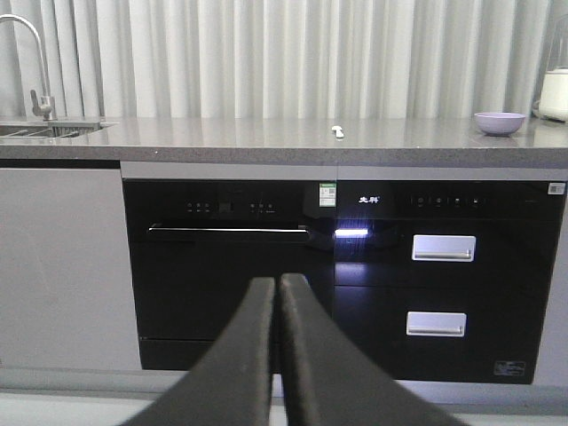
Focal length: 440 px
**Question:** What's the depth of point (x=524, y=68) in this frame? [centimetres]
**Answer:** 168.0

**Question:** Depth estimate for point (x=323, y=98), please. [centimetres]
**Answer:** 175.9

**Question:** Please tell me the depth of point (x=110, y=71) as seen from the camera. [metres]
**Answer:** 1.683

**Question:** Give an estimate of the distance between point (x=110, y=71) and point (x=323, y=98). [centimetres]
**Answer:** 82.5

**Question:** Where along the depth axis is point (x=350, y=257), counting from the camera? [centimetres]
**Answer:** 123.7

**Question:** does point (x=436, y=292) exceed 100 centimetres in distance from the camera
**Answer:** Yes.

